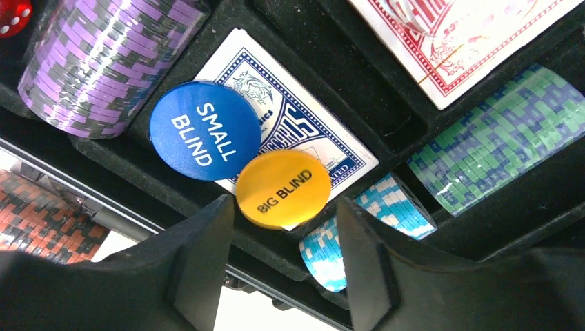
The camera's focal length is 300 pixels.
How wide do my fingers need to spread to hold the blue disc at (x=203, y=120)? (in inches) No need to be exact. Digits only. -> 2
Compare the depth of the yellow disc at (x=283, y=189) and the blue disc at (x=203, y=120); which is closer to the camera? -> blue disc
